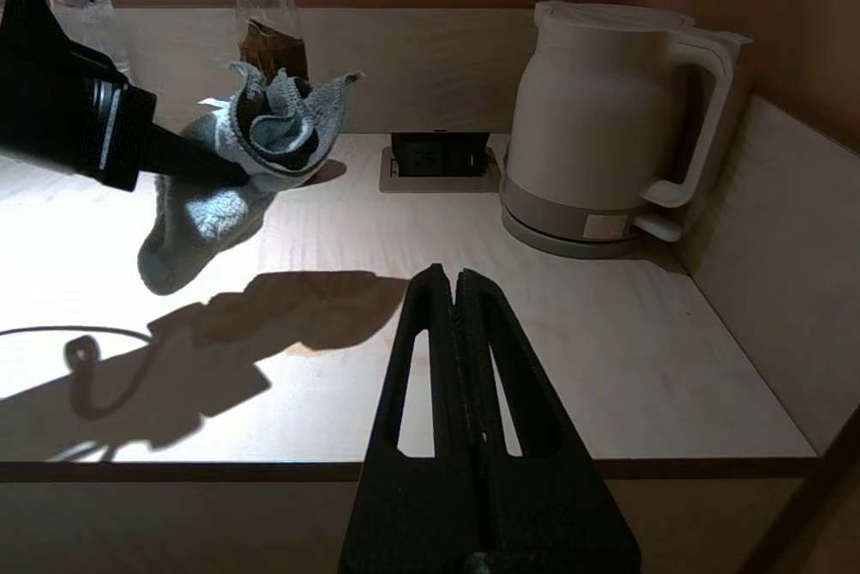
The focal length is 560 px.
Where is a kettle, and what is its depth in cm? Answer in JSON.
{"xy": [600, 105], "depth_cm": 42.0}
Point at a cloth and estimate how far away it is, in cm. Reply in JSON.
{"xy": [272, 127], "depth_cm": 34.6}
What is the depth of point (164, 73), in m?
0.680
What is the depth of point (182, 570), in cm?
39.9
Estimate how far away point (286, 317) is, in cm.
43.1
